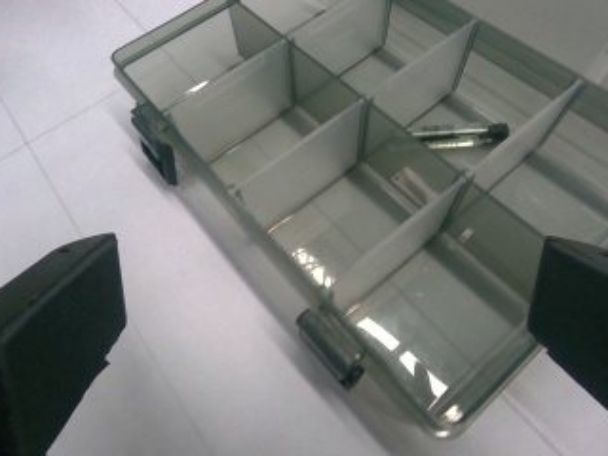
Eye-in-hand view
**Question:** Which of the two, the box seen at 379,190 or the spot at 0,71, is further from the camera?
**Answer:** spot at 0,71

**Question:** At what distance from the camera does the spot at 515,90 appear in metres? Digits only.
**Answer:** 0.208

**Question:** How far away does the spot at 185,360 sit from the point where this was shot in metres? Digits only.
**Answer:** 0.159

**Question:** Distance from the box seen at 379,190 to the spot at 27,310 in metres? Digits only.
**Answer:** 0.149

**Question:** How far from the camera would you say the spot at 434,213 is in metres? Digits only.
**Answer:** 0.144

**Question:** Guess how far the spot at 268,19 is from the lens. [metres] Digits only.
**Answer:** 0.246

